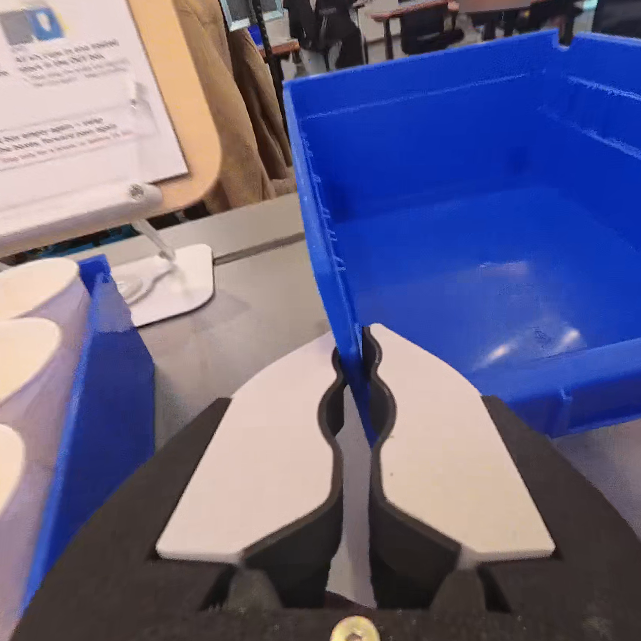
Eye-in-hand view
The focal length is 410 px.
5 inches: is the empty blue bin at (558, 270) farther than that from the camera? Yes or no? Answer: yes
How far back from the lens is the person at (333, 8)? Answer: 212.5 inches
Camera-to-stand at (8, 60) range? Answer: 14.4 inches
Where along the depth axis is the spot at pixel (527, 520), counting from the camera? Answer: 2.4 inches
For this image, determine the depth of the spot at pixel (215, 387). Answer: 13.6 inches
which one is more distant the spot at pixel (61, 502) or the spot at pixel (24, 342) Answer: the spot at pixel (24, 342)
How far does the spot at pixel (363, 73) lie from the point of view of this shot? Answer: 12.5 inches
